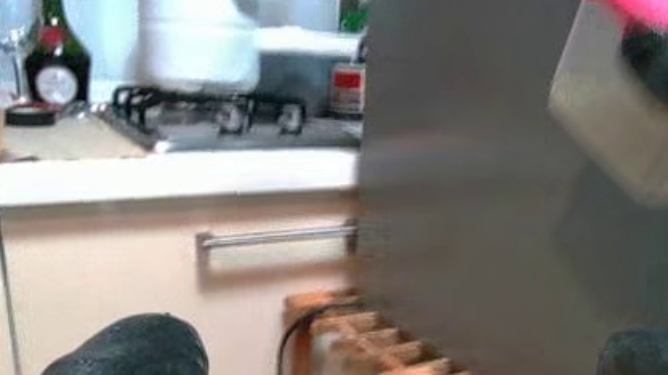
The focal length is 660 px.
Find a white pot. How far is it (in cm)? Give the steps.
Pixel: (199, 5)
Edges: (140, 25), (257, 25)
Size in the image = 257 − 140 = 117 px
Physical size ≈ 17.3 cm
Distance from the camera = focal length × physical size ÷ size in the image = 660 × 17.3 ÷ 117 = 97.6 cm
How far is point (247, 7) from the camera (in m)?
0.961
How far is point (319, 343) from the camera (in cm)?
81.5
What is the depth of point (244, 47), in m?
0.977
